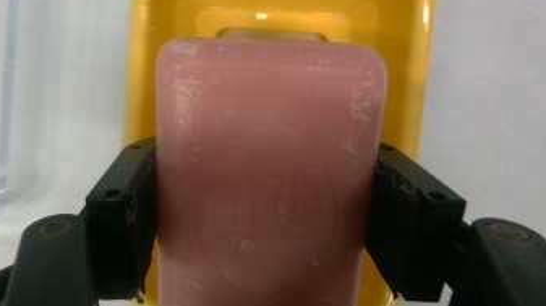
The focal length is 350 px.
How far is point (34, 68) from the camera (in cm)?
15.0
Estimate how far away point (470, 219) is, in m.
0.144
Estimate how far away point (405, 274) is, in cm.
7.1
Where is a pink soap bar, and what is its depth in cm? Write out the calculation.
Position in the image: (271, 104)
Opposite edges: (160, 186), (370, 192)
Span in pixels = √((370 − 160)² + (192 − 186)²) = 210 px
Real span ≈ 4.9 cm
Depth = focal length × real span ÷ span in pixels = 350 × 4.9 ÷ 210 = 8.2 cm
